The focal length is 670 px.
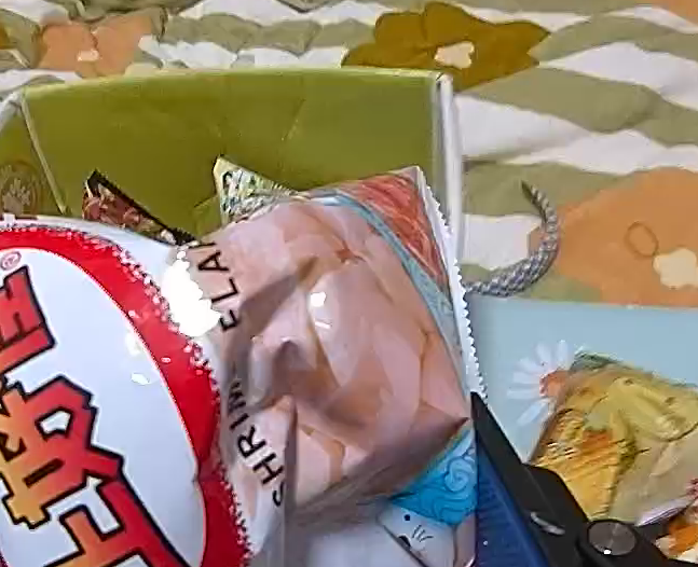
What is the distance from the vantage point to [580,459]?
230 millimetres

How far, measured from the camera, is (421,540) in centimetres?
10.5

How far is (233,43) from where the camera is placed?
2.837 feet

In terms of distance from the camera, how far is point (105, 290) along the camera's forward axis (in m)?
0.079

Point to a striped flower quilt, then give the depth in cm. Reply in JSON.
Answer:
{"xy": [616, 16], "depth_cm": 73.9}

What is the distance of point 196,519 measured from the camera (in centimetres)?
7.7

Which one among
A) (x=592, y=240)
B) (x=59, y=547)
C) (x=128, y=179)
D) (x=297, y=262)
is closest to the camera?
(x=59, y=547)

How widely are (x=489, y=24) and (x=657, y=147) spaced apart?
0.279 m

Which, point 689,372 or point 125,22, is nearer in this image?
point 689,372

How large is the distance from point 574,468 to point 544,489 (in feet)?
0.496

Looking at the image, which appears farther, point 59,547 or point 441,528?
point 441,528

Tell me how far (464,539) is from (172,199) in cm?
31.0

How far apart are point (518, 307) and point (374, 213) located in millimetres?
267

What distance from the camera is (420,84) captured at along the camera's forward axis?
30.0 cm

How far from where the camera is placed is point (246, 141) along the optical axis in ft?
1.129

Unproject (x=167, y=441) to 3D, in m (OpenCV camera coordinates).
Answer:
(-0.021, 0.019, 0.076)

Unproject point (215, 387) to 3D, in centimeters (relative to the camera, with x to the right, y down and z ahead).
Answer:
(-1.6, 1.3, 8.0)

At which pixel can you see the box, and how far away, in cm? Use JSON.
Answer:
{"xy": [237, 124], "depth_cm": 33.9}

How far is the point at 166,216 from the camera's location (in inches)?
14.87
